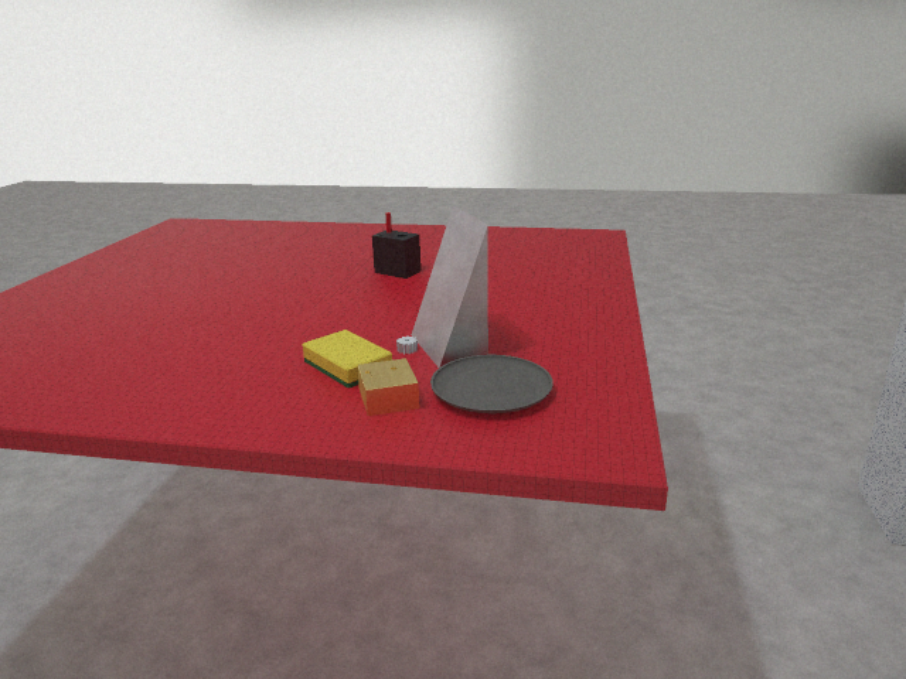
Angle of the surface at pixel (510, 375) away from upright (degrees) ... 88 deg
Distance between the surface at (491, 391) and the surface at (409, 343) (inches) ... 6 in
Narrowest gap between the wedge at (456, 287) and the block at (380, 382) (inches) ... 2 in
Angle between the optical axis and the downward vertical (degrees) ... 66 deg
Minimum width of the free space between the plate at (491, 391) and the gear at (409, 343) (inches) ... 3 in
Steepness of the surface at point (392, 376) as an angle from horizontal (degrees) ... 1 deg
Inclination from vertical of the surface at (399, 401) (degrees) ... 0 deg
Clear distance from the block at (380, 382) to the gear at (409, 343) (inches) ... 3 in
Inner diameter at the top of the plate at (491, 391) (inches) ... 6 in
